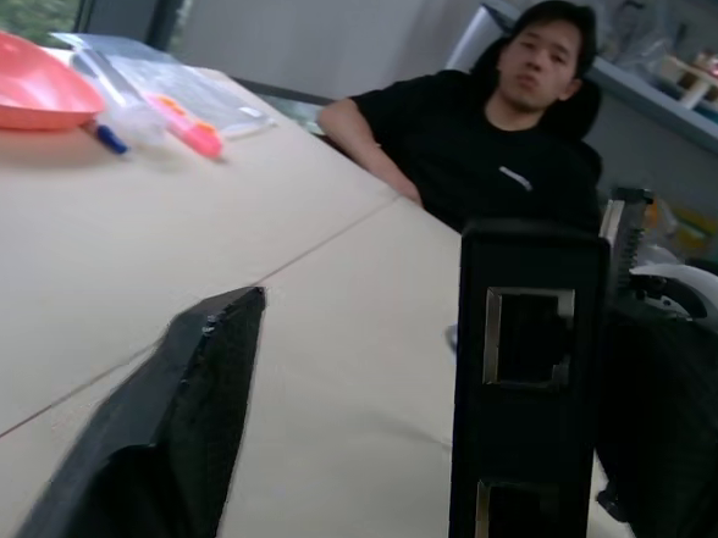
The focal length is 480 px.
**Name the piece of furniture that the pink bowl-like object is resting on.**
The pink bowl-like object is resting on the table.

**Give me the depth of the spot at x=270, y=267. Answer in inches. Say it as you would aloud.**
sixteen inches

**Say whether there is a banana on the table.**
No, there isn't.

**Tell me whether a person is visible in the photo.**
Yes, a person is sitting beyond the table.

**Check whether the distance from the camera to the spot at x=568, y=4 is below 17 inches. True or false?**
false

